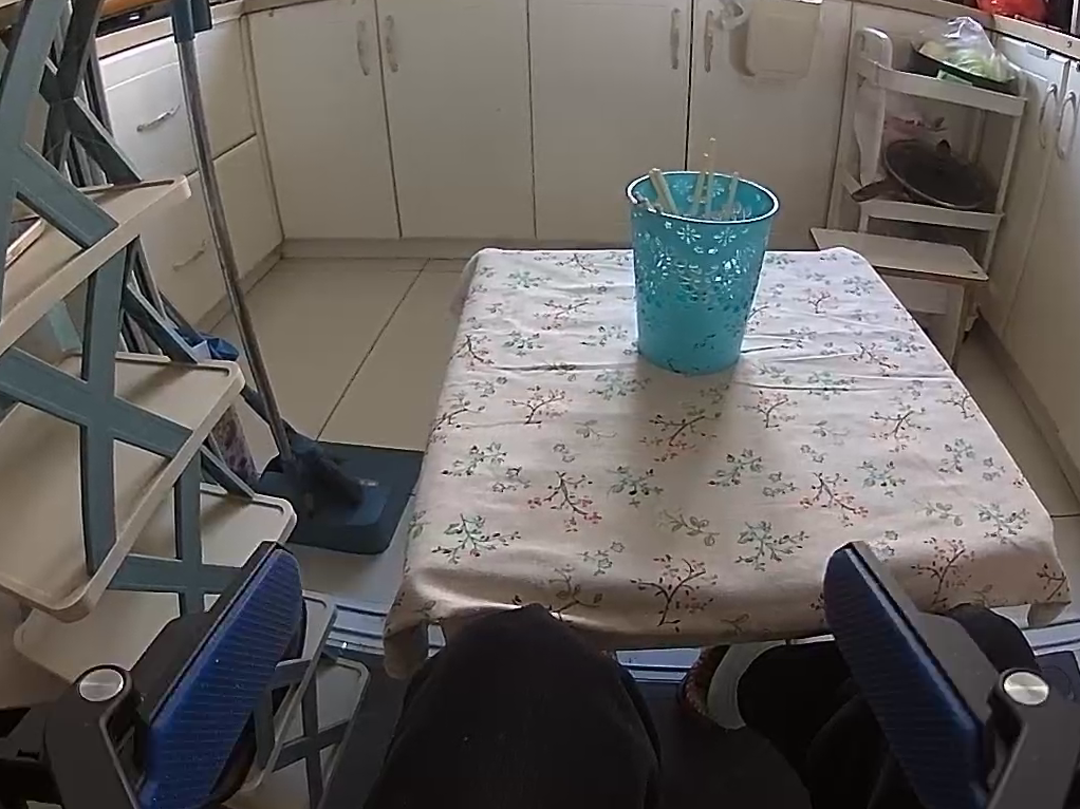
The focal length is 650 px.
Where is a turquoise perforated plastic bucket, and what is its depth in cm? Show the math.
Location: (695, 267)
Edge pixels: (634, 275), (759, 275)
Span in pixels = 759 - 634 = 125 px
Actual span ≈ 11.1 cm
Distance = focal length × actual span / span in pixels = 650 × 11.1 / 125 = 57.7 cm
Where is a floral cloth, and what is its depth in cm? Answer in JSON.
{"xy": [654, 506], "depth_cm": 46.4}
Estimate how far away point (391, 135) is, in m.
1.560
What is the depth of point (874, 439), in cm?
51.5
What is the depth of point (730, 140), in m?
1.457
